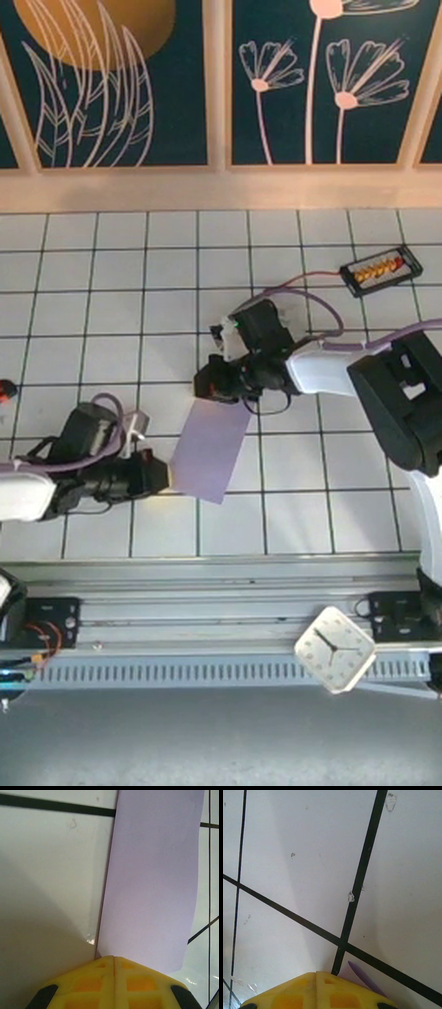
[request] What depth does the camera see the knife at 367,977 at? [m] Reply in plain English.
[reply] Seen from the camera, the knife at 367,977 lies at a depth of 0.078 m.
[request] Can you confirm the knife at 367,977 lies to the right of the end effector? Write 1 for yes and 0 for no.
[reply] 1
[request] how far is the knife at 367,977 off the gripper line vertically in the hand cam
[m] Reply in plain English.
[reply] In the gripper's frame, the knife at 367,977 sits relative to its pointing line, up or down, at 0.014 m up.
